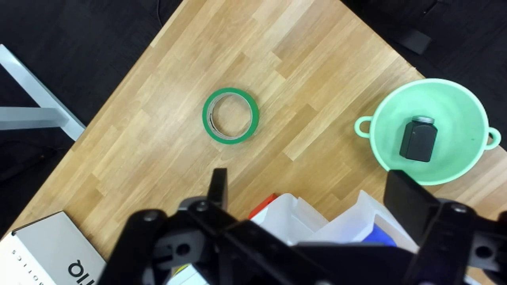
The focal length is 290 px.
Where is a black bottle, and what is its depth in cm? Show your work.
Position in the image: (420, 135)
Endpoints: (414, 160), (424, 116)
Size in the image = √((424 - 414)² + (160 - 116)²) = 45 px
Real size ≈ 6.9 cm
Distance = focal length × real size / size in the image = 290 × 6.9 / 45 = 44.5 cm
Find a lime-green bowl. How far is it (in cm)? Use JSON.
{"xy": [435, 98], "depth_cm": 46.5}
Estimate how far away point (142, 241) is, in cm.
9.4
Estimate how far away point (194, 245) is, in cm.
11.4
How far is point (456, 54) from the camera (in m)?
1.150
